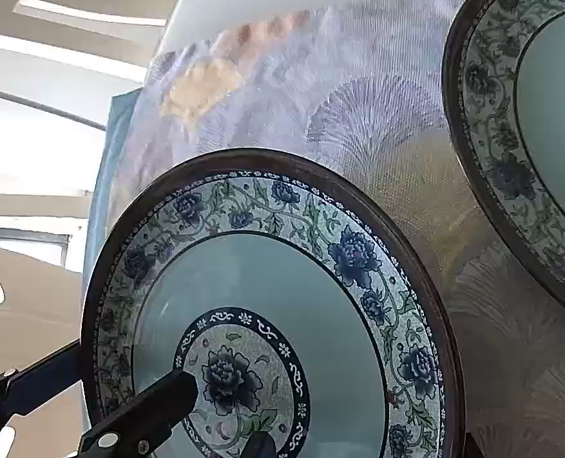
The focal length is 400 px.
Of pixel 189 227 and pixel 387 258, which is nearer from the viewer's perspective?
pixel 387 258

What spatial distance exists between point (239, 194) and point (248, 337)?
4.8cm

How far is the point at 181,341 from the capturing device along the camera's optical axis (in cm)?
14.8

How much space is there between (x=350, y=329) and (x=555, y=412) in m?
0.072

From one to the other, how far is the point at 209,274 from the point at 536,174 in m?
0.116

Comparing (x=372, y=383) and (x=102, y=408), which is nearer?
(x=372, y=383)

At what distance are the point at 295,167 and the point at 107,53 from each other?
10.61 inches

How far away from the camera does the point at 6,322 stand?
0.367 metres

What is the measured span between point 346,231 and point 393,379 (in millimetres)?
44

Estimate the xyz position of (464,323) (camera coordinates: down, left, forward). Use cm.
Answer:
(2.9, -5.9, 11.8)

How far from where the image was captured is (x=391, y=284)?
0.346 ft

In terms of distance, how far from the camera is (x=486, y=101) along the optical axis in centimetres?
11.9

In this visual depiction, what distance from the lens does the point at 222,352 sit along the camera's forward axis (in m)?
0.137

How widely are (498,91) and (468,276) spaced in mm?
66

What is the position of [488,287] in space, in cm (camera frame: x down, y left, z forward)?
(1.7, -6.6, 11.7)

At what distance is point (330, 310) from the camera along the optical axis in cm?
11.7

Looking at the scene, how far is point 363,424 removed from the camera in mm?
108

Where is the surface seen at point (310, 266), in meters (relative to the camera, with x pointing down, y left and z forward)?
(0.012, -0.008, 0.123)

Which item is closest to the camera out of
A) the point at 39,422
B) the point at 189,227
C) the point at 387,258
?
the point at 387,258

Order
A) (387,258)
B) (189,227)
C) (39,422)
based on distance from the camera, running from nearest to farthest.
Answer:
(387,258) < (189,227) < (39,422)

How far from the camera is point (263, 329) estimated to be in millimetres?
129

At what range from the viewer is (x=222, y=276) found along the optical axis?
0.140 m

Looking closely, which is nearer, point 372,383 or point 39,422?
point 372,383
